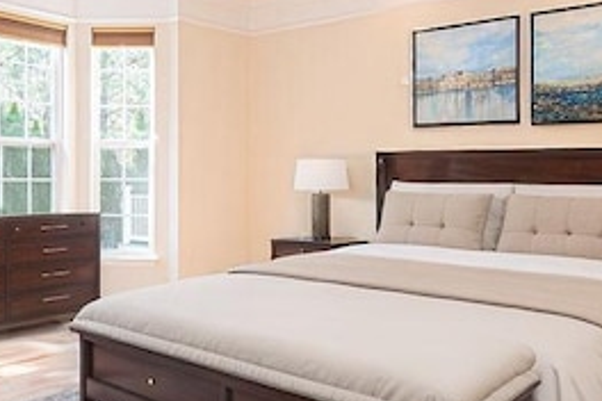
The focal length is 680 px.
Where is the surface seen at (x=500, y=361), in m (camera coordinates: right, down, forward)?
(0.55, 0.46, 2.10)

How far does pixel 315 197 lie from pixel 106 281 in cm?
185

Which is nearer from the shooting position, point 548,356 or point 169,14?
point 548,356

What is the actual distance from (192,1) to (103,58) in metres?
0.88

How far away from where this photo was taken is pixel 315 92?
5.69m

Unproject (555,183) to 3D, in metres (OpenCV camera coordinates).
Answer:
(1.53, -0.11, 4.57)

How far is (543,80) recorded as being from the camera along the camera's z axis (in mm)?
4681

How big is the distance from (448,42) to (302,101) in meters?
1.30

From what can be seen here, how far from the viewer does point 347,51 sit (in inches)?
217

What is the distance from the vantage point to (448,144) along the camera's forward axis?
5066mm

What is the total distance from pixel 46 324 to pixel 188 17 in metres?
2.70

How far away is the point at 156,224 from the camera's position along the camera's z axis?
555 cm

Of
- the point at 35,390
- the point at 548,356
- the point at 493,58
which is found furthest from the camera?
the point at 493,58

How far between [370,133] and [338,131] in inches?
11.1

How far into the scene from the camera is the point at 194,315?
2529 mm

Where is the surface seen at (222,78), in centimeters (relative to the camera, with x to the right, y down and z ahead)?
(-70, -106, 583)

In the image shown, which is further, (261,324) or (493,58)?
(493,58)

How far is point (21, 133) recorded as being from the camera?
514 cm

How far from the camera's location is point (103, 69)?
552cm

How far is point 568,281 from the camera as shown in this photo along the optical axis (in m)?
3.26

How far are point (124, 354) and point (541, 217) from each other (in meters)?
2.61

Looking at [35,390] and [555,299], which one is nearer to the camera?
[555,299]

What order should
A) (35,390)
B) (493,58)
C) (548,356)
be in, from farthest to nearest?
(493,58), (35,390), (548,356)
